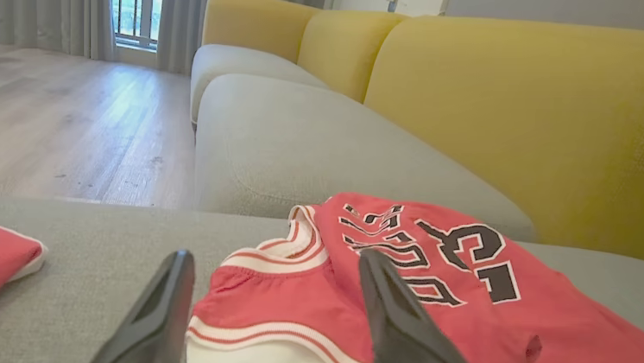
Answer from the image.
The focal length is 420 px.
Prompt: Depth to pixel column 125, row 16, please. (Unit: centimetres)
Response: 337 cm

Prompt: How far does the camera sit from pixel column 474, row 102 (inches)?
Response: 42 in

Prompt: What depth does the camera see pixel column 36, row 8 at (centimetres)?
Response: 303 cm

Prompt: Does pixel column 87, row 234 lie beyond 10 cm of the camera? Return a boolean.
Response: true

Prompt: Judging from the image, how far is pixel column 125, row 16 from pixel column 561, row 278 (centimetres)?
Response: 378 cm

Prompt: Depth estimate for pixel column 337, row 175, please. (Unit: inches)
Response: 27 in

